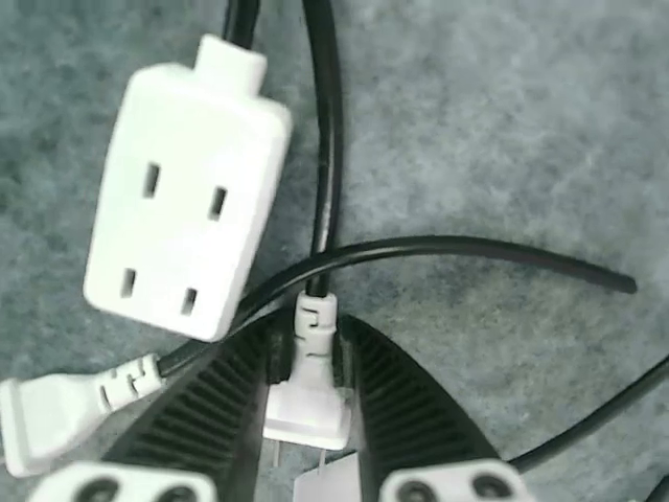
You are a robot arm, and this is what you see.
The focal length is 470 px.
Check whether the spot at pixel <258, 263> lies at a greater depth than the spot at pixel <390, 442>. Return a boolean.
True
